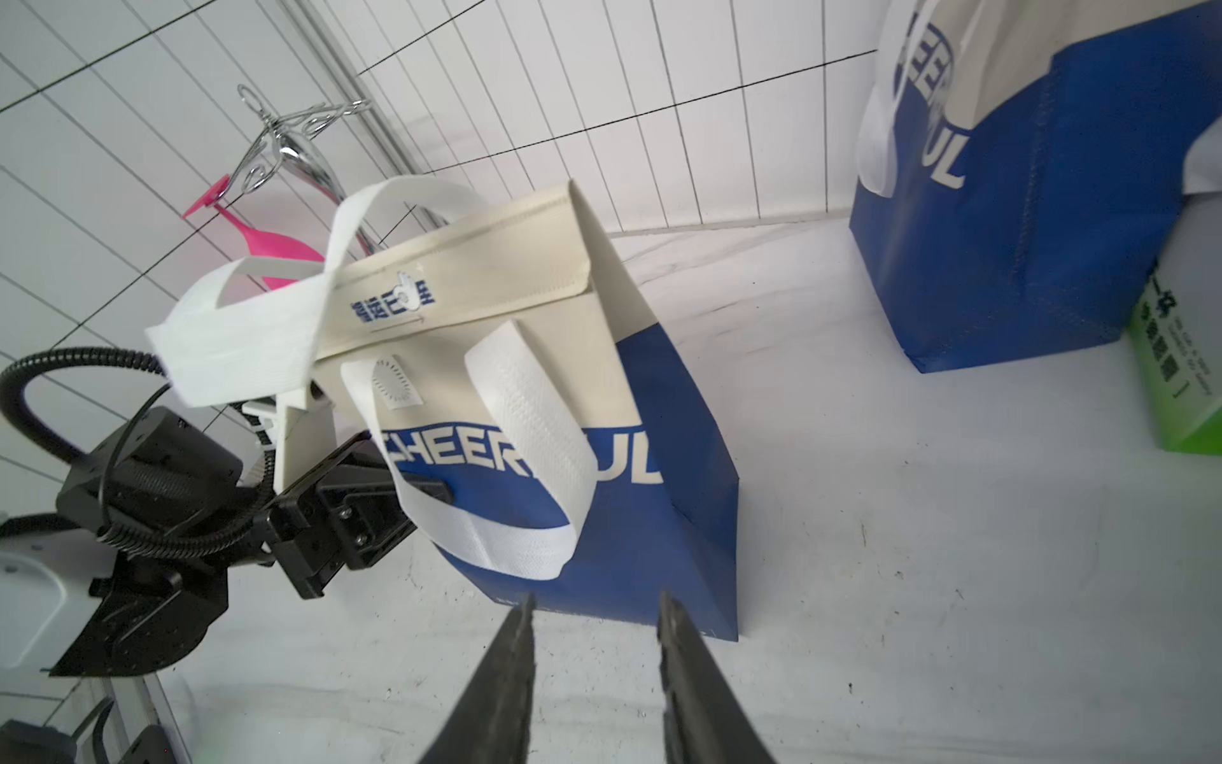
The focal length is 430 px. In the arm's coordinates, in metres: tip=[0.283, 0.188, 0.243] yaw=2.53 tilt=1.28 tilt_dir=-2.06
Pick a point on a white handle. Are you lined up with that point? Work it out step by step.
White handle: at (528, 552)
Where the gripper would land if lowered vertically: (748, 763)
Error right in the image ≈ -0.061 m
Error up in the image ≈ 0.055 m
Image right, in the arm's axes = (cos(yaw), sin(yaw)) = (cos(2.53), sin(2.53)) = (-0.819, 0.574)
Image up, in the arm's axes = (-sin(yaw), cos(yaw)) = (-0.574, -0.819)
Move = error right × image right + error up × image up = -0.061 × (-0.819, 0.574) + 0.055 × (-0.574, -0.819) = (0.018, -0.080) m
Target = tip + move = (0.283, 0.188) + (0.018, -0.080) = (0.301, 0.108) m
Distance to move = √(0.018² + (-0.080)²) = 0.082 m
Lined up (within 0.02 m)? 0.082 ≥ 0.02, so no
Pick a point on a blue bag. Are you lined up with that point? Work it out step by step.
Blue bag: at (1050, 107)
Where the gripper would land if lowered vertically: (748, 763)
Error right in the image ≈ 0.215 m
Error up in the image ≈ 0.198 m
Image right, in the arm's axes = (cos(yaw), sin(yaw)) = (cos(2.53), sin(2.53)) = (-0.819, 0.574)
Image up, in the arm's axes = (-sin(yaw), cos(yaw)) = (-0.574, -0.819)
Move = error right × image right + error up × image up = 0.215 × (-0.819, 0.574) + 0.198 × (-0.574, -0.819) = (-0.290, -0.039) m
Target = tip + move = (0.283, 0.188) + (-0.290, -0.039) = (-0.007, 0.149) m
Distance to move = √((-0.290)² + (-0.039)²) = 0.293 m
Lined up (within 0.02 m)? 0.293 ≥ 0.02, so no
